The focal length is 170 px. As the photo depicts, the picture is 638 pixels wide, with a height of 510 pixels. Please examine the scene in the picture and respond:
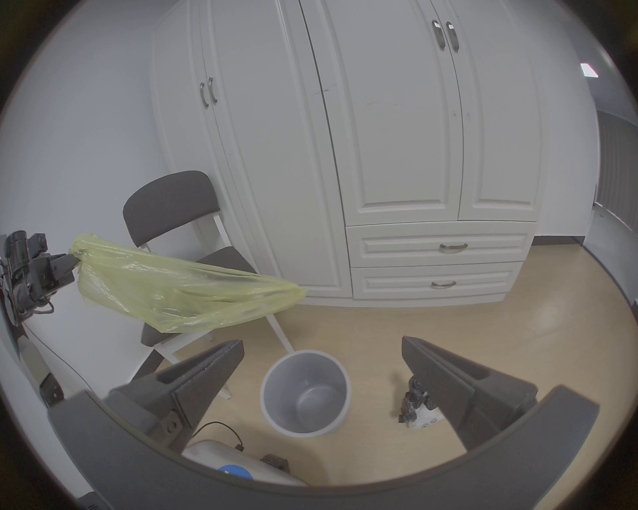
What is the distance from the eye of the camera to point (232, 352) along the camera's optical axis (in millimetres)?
78

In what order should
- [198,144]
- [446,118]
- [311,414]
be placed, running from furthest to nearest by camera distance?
1. [198,144]
2. [311,414]
3. [446,118]

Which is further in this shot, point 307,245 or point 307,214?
point 307,245

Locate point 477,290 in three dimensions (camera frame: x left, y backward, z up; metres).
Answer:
(-0.713, -0.603, -0.156)

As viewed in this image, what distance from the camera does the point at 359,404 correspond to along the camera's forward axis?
460 mm

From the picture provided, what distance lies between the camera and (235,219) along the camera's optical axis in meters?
0.701

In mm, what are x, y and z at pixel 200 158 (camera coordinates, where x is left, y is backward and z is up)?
(491, -568, 402)

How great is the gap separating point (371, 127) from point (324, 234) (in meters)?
0.390

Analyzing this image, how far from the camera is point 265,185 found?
0.586 meters

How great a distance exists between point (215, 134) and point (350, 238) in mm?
650

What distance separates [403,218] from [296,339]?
0.675 metres

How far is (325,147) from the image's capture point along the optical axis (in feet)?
1.548

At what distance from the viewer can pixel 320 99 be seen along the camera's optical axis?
0.392 metres

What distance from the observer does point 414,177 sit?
45.8 centimetres

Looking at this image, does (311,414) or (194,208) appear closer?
(311,414)

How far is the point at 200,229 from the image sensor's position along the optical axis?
79.0 centimetres

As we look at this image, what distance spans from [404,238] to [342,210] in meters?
0.241

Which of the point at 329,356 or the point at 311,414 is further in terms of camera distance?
the point at 311,414

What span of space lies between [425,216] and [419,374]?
1.866 feet

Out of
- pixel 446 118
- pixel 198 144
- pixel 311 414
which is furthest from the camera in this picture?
pixel 198 144

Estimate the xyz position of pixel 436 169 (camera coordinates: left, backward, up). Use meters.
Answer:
(-0.352, -0.426, 0.258)

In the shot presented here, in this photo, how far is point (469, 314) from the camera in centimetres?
62.7

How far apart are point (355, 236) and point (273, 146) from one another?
0.420 metres
